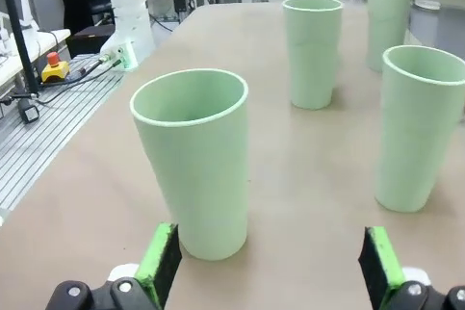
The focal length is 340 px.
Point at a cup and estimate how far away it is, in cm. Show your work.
Location: (213, 205)
Edges: (151, 164), (246, 164)
Size in the image = 246 - 151 = 95 px
Physical size ~ 7.3 cm
Distance from the camera = focal length * physical size / size in the image = 340 * 7.3 / 95 = 26.1 cm
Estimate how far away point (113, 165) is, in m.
0.446
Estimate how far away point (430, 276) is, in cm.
27.3
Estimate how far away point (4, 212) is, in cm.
56.0
